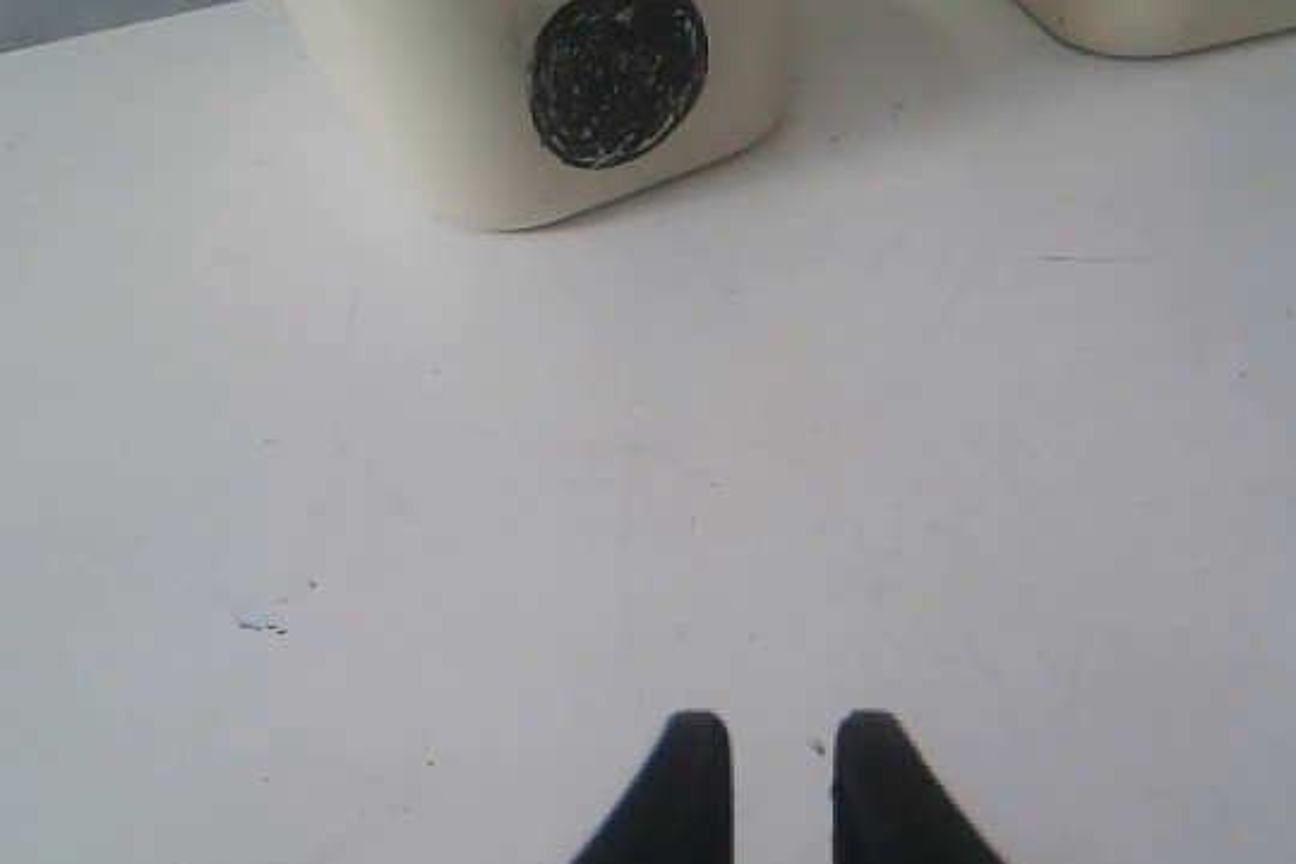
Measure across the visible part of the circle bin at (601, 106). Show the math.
Physical size ≈ 16.1 cm
Edge pixels: (339, 94), (783, 94)
Size in the image = 783 − 339 = 444 px
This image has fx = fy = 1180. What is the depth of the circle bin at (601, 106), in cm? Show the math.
Distance = focal length × physical size ÷ size in the image = 1180 × 16.1 ÷ 444 = 42.8 cm
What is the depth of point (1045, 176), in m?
0.428
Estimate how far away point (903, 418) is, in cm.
33.8
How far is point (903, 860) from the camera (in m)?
0.087
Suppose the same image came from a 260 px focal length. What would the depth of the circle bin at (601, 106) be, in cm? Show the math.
Distance = focal length × physical size ÷ size in the image = 260 × 16.1 ÷ 444 = 9.4 cm
